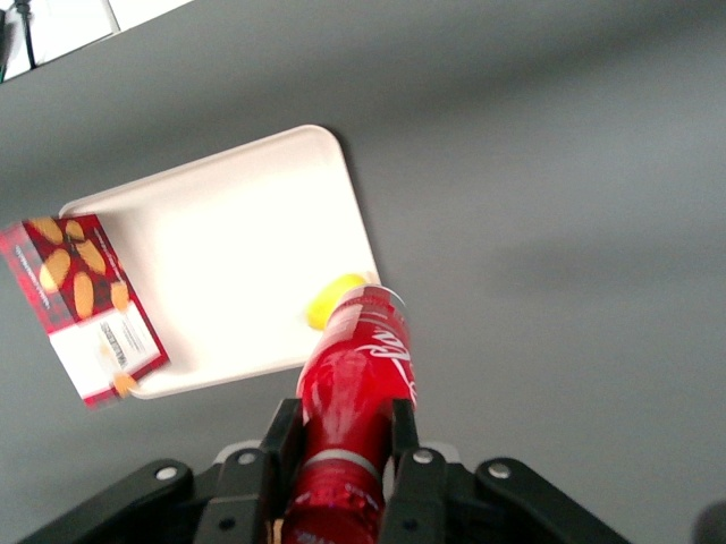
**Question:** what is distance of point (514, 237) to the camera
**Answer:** 0.476 meters.

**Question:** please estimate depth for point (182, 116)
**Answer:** 0.488 meters.

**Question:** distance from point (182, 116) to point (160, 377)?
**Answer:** 0.328 meters.

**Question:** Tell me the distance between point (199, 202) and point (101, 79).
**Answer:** 0.173 meters.

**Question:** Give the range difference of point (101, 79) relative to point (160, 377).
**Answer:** -0.075 meters.

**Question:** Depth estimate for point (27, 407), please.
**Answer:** 0.599 meters.

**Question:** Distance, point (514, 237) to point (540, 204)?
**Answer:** 0.044 meters.

